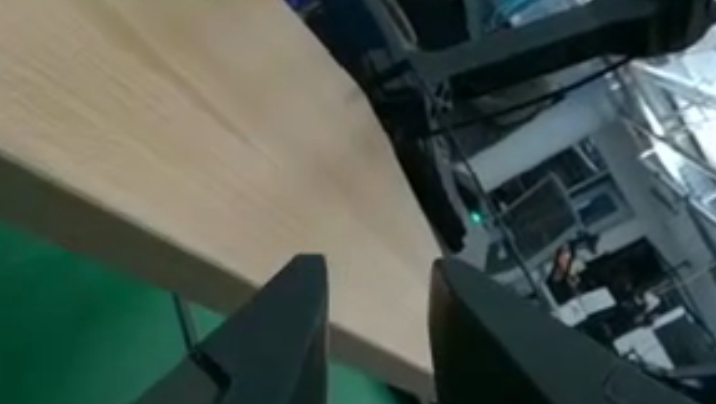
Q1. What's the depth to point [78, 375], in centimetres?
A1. Somewhere near 33.5 centimetres.

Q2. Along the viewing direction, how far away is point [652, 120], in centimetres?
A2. Maybe 377.5 centimetres.

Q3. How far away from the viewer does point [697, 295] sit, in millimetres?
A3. 3698 millimetres from the camera.

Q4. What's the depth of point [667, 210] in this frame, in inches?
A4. Its depth is about 146.5 inches.

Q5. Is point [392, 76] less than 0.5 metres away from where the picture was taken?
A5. No.

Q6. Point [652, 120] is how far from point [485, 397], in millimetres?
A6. Around 3944 millimetres, point to point.

